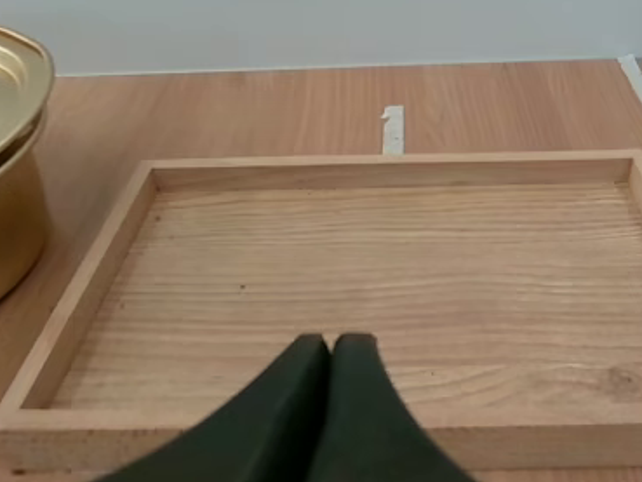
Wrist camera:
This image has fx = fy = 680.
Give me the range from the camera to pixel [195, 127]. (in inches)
17.0 inches
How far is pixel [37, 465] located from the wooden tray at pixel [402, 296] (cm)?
14.7 centimetres
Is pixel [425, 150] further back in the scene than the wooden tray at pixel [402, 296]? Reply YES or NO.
YES
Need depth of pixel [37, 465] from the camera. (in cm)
25.8 centimetres
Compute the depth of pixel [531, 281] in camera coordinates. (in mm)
285 millimetres
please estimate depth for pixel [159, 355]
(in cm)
28.2 centimetres
